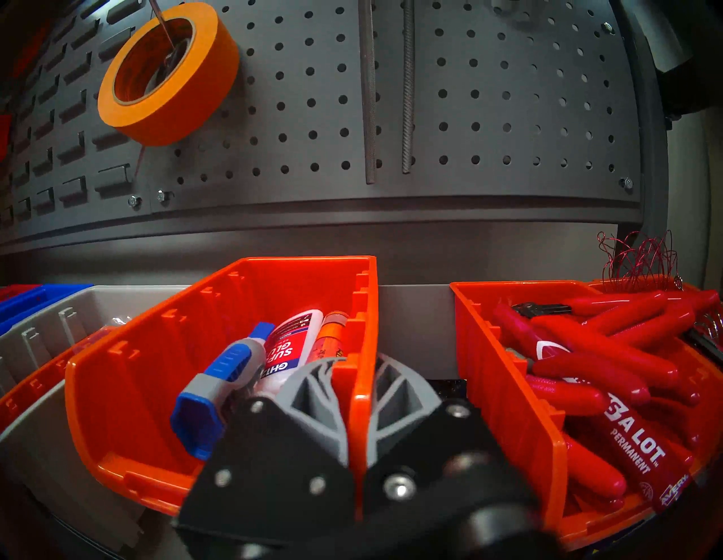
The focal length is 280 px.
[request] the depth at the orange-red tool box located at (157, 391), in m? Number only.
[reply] 0.109
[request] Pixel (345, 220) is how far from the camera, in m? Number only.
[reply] 0.230
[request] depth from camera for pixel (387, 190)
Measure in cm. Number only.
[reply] 21.7
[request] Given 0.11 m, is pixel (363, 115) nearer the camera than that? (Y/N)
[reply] N
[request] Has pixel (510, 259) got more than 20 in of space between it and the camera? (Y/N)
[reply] N
